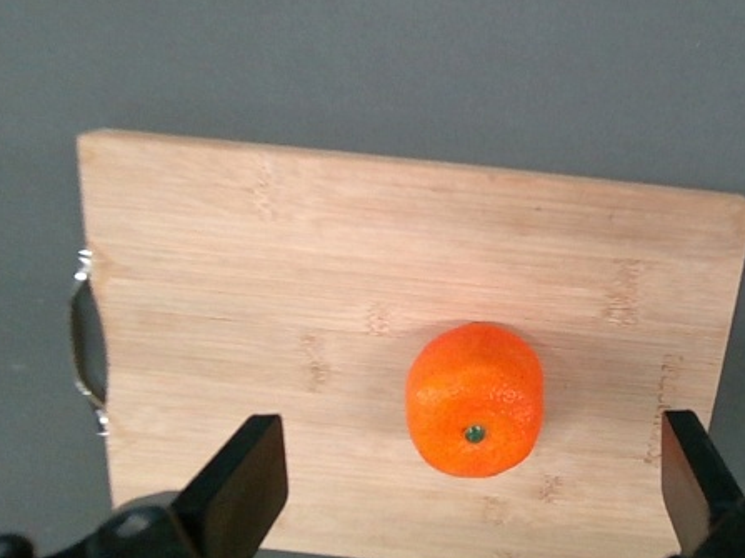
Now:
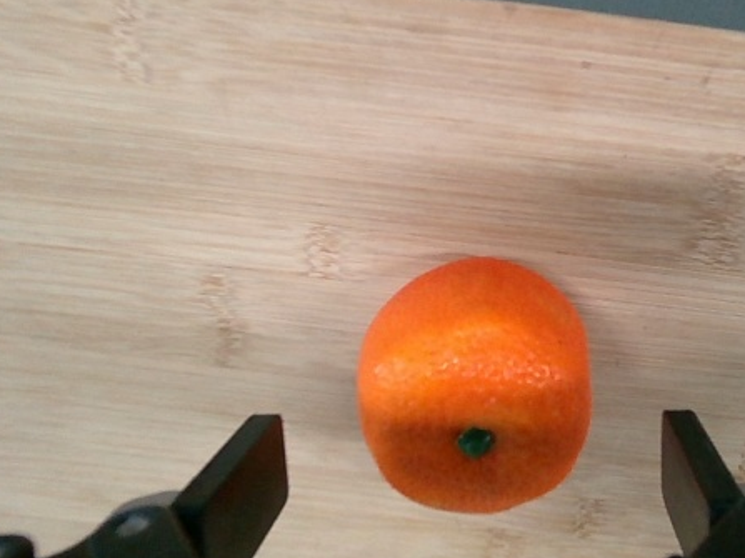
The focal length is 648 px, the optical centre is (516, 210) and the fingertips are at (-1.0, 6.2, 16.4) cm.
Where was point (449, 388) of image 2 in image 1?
[459, 405]
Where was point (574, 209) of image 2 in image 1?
[534, 292]
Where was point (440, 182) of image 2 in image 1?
[452, 277]
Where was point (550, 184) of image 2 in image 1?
[519, 277]
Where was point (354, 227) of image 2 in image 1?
[398, 304]
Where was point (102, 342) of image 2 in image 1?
[236, 377]
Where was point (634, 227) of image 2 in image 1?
[571, 303]
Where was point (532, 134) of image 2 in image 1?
[507, 248]
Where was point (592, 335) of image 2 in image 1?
[547, 369]
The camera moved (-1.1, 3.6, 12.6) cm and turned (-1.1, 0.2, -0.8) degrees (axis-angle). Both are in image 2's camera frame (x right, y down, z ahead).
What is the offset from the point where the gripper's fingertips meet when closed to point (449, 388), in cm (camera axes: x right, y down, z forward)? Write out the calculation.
Same point in image 1: (459, 405)
Lens distortion: small
Corrected for the turn = (459, 405) rotated by (1.1, -0.2, 0.8) degrees = (454, 391)
Parallax in x = 454 − 449 = 5 px, too small to triangulate
Estimated depth ≈ 16.4 cm
Right of the camera = (x − centre x) × depth ÷ focal length = (449 − 516) × 16.4 ÷ 648 = -1.7 cm
Down from the camera = (y − centre y) × depth ÷ focal length = (388 − 210) × 16.4 ÷ 648 = 4.5 cm
From the fingertips = (right, down, depth) − fingertips = (-1.7, 4.5, 16.4) − (-1.0, 6.2, 16.4) = (-0.7, -1.7, 0.0) cm
Between the fingers? maybe
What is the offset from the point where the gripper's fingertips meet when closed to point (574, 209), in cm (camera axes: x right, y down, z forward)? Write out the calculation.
Same point in image 1: (534, 292)
Lens distortion: small
Corrected for the turn = (534, 292) rotated by (1.1, -0.2, 0.8) degrees = (531, 280)
Parallax in y = 280 − 209 = 71 px
Pixels from centre = 280 − 210 = 70 px
Depth = (focal length × move down − pixels from centre × move ahead) ÷ parallax = (648 × 3.6 − 70 × 12.6) ÷ 71 = (2332.8 − 882) ÷ 71 = 1450.8 ÷ 71 = 20.4 cm
Right of the camera = (x − centre x) × depth ÷ focal length = (574 − 516) × 20.4 ÷ 648 = 1.8 cm
Down from the camera = (y − centre y) × depth ÷ focal length = (209 − 210) × 20.4 ÷ 648 = 0.0 cm
From the fingertips = (right, down, depth) − fingertips = (1.8, 0.0, 20.4) − (-1.0, 6.2, 16.4) = (2.8, -6.2, 4.0) cm
Between the fingers? no
